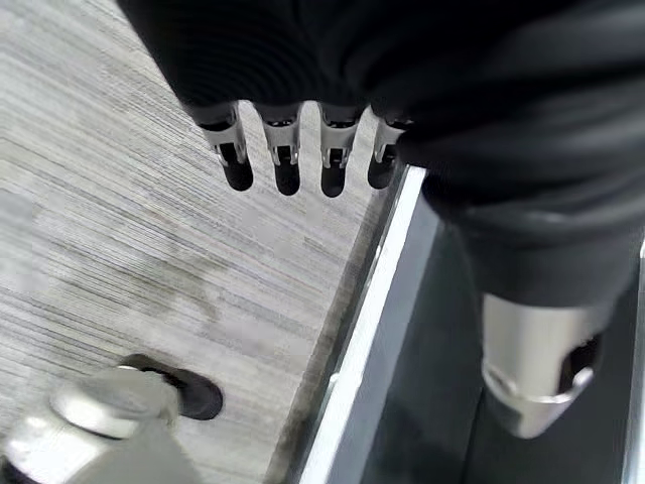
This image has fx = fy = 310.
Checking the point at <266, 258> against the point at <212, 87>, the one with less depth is the point at <212, 87>.
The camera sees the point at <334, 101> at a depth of 0.09 m.
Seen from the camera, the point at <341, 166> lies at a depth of 0.17 m.
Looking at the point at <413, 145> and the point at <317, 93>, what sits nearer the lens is the point at <413, 145>.
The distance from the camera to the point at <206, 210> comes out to 0.61 m.
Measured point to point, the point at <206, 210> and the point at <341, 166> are 0.51 m apart.
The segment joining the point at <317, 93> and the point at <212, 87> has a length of 0.03 m.
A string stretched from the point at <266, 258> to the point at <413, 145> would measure 0.60 m.
